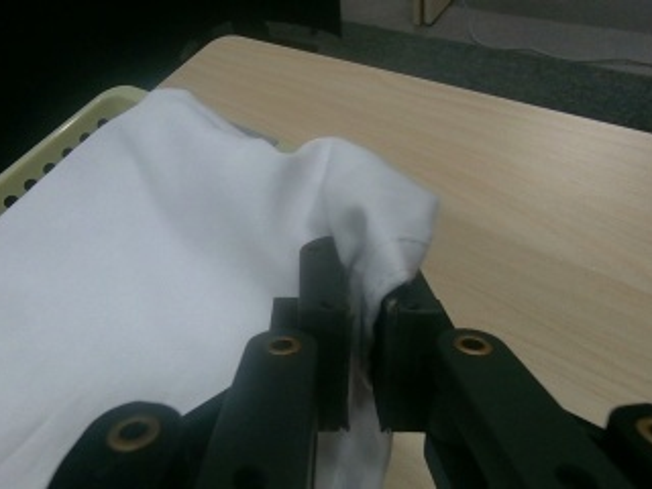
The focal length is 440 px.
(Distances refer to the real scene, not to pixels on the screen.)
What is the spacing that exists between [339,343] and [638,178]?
286mm

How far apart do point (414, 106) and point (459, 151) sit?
0.201 ft

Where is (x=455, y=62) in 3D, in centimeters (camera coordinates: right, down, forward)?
(42.1, -59.5, 145.9)

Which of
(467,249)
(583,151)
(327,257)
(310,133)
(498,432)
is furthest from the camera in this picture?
(310,133)

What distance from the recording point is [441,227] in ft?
0.933

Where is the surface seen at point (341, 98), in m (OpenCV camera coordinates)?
(0.013, -0.123, 0.376)

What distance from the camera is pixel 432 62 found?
1.478 meters

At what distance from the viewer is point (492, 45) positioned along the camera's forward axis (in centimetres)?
147.6

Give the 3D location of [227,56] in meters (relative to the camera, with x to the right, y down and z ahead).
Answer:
(-0.101, -0.193, 0.448)

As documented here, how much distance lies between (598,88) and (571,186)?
124.9 centimetres

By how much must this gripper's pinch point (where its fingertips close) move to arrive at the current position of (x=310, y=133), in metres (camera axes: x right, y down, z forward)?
(-0.017, -0.096, 0.244)

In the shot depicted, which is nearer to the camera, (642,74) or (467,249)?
(467,249)

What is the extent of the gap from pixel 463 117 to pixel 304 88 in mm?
141

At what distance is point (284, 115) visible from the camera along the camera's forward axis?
37.6cm

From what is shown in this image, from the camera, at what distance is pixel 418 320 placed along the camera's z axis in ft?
0.251

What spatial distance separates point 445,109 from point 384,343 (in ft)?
1.001

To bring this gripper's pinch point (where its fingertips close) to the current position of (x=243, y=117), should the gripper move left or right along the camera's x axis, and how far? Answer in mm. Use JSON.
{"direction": "left", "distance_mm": 77}

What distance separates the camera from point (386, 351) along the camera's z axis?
0.078m

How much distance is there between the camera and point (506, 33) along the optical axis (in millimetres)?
1499

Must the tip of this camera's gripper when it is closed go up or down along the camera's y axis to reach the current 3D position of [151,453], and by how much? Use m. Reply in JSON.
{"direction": "down", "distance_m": 0.018}

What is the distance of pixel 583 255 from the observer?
0.257 meters

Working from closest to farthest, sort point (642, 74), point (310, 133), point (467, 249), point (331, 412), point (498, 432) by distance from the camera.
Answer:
point (498, 432) < point (331, 412) < point (467, 249) < point (310, 133) < point (642, 74)

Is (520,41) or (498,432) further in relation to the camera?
(520,41)

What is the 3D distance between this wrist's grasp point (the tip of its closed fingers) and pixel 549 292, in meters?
0.181

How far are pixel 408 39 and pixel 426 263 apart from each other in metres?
1.513

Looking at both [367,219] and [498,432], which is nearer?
[498,432]

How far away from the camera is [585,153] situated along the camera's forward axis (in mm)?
299
